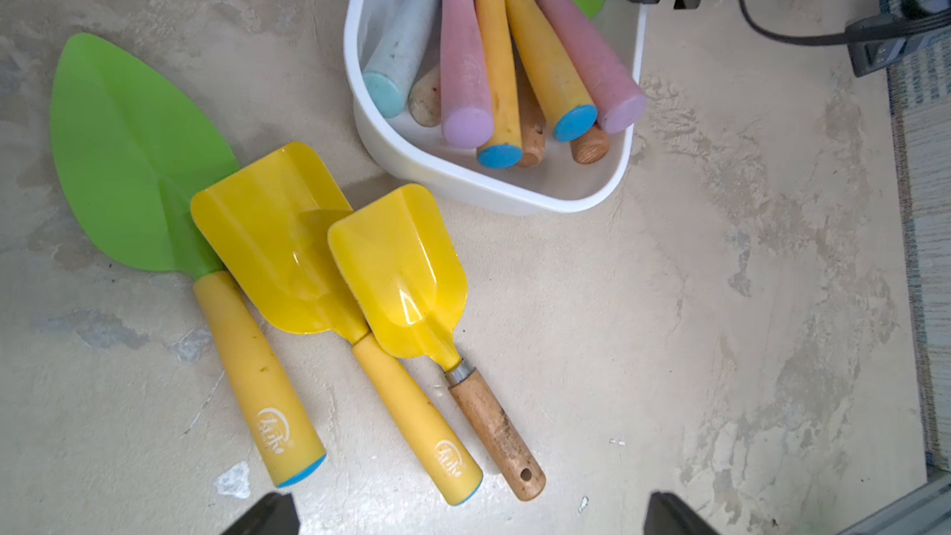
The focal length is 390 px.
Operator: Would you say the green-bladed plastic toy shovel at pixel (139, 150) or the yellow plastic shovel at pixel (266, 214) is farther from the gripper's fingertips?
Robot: The green-bladed plastic toy shovel
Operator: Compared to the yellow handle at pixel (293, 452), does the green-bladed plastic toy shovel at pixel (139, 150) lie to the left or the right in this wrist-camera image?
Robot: Left
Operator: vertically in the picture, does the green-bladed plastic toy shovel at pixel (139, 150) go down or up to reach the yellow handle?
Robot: Down
